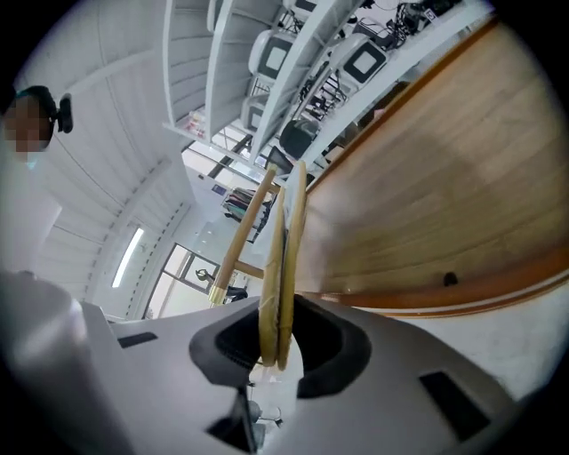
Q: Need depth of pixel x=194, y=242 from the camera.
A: 3.16 meters.
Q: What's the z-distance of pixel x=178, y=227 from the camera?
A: 3.39 meters.
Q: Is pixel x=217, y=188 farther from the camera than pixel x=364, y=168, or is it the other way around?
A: Pixel x=217, y=188.
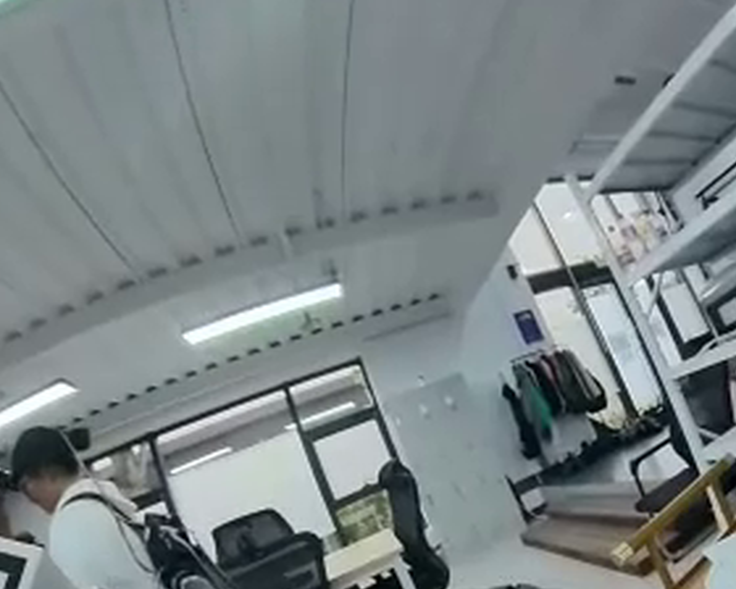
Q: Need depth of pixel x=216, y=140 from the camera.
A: 2.16 meters.
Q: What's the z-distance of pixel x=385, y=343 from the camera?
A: 4.76 meters.
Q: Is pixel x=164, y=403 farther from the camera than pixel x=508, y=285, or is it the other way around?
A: Pixel x=508, y=285.
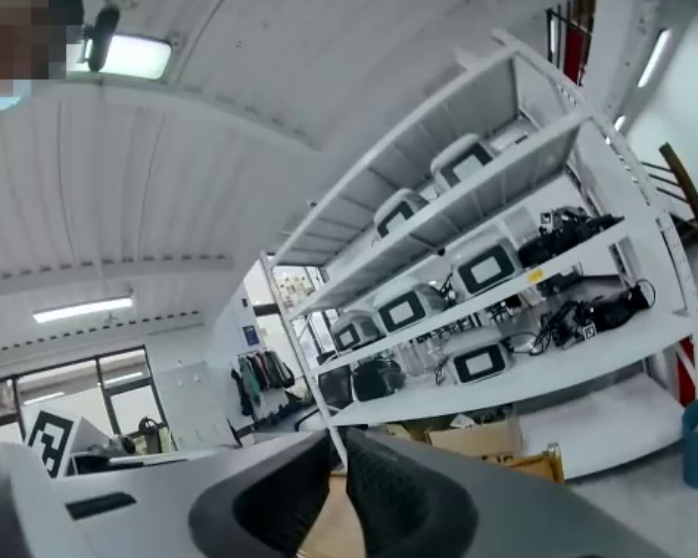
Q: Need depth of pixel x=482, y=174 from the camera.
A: 0.79 meters.
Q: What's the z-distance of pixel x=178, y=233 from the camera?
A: 2.12 meters.
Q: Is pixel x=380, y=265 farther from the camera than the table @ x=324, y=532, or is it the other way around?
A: Pixel x=380, y=265.
